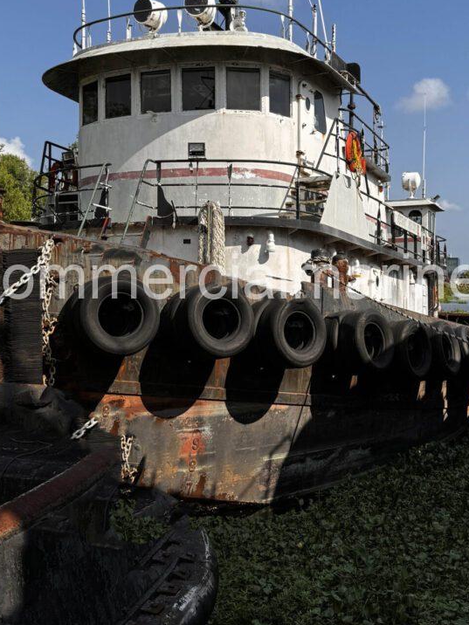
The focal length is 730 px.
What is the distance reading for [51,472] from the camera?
4.24 m

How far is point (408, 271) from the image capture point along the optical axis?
17.2 m

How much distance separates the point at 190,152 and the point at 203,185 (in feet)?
4.14

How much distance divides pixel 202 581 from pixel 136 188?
8886mm

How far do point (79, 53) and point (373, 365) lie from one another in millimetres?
8114

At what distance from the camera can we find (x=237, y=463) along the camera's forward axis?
751 centimetres

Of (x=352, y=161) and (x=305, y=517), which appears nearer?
(x=305, y=517)

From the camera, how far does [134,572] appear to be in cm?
393

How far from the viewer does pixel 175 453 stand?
7.05 metres

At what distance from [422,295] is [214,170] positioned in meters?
9.17

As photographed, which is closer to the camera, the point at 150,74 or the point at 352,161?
the point at 150,74

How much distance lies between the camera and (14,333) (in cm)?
592

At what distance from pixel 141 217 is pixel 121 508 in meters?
7.47

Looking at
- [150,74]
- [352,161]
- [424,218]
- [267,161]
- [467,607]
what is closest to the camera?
[467,607]

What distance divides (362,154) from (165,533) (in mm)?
12832

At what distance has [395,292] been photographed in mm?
15907

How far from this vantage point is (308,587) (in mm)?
5679

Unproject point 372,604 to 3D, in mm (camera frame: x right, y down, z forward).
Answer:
(998, 2095, 5301)

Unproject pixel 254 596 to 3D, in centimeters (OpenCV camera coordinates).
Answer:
(16, 213, 558)

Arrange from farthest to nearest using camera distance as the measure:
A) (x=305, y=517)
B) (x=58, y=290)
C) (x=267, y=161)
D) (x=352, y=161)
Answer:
(x=352, y=161)
(x=267, y=161)
(x=305, y=517)
(x=58, y=290)

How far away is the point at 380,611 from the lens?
5.21 meters

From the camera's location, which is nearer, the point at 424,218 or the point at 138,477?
the point at 138,477

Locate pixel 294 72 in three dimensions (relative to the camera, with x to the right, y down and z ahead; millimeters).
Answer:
(1054, -4200, 12498)
